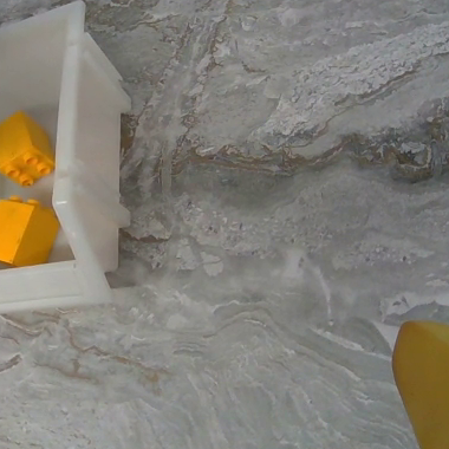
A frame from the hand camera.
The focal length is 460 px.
Q: How much do the fingers need to go left or right to get in line with the lego at pixel (21, 149)?
1. 9.8 cm left
2. 9.8 cm right
A: 1
Q: how far forward must the claw go to be level with the lego at pixel (21, 149)
1. 22.7 cm
2. 38.5 cm
A: 1
